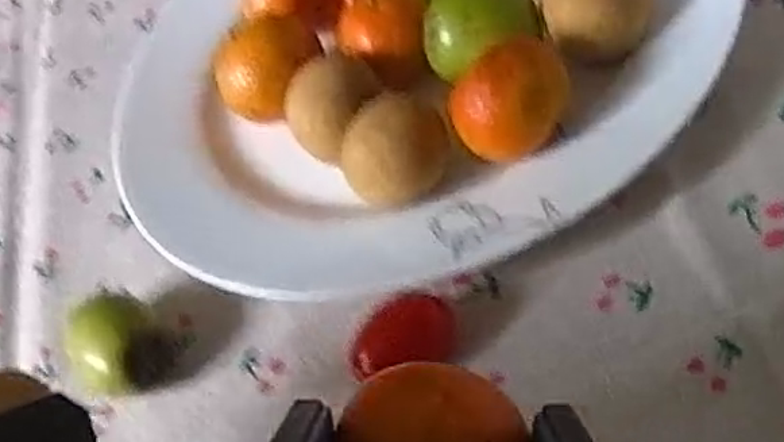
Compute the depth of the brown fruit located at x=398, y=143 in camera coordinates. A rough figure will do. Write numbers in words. Two hundred fifty-five millimetres.
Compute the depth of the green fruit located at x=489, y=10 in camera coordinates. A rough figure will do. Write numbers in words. Two hundred sixty-eight millimetres.
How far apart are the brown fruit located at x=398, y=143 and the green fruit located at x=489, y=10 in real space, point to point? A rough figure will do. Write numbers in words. Forty-five millimetres.
